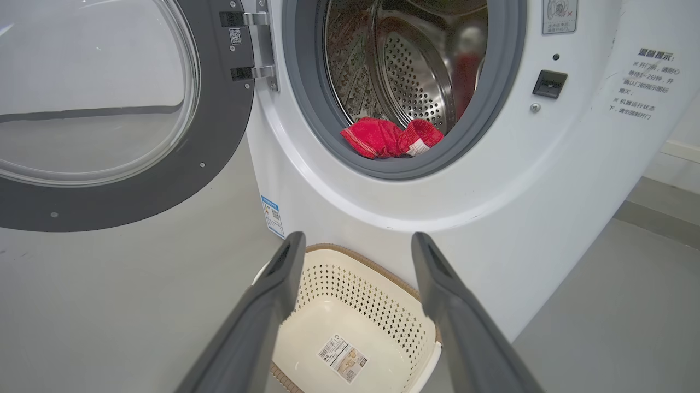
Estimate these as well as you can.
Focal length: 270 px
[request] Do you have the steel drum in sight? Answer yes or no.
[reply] Yes.
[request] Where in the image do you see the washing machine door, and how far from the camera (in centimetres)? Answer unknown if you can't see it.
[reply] (163, 180), 40.2cm
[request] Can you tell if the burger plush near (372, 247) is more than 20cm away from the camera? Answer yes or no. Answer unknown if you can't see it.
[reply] unknown
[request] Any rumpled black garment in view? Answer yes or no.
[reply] No.
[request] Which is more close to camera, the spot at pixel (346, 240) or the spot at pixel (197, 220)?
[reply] The spot at pixel (346, 240) is closer to the camera.
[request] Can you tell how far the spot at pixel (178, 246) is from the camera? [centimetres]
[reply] Close to 67.8cm.
